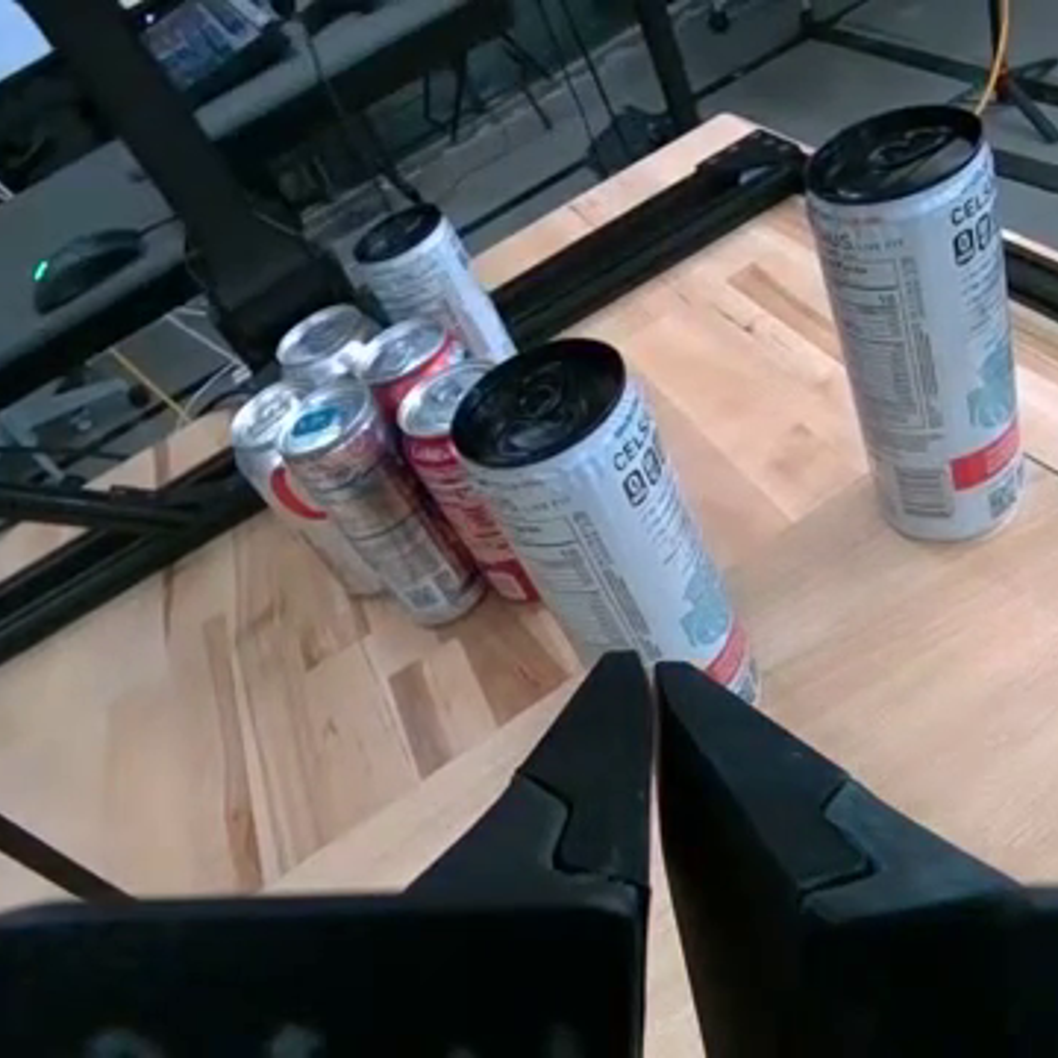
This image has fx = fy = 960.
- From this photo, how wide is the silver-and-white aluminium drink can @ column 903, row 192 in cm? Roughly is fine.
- In reality, the silver-and-white aluminium drink can @ column 903, row 192 is 5 centimetres wide.
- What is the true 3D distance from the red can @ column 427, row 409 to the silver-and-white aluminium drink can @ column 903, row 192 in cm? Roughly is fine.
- Measured in 3D, the distance from the red can @ column 427, row 409 to the silver-and-white aluminium drink can @ column 903, row 192 is 24 centimetres.
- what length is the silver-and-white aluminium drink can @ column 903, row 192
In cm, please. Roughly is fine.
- Taking its longest dimension, the silver-and-white aluminium drink can @ column 903, row 192 measures about 16 centimetres.
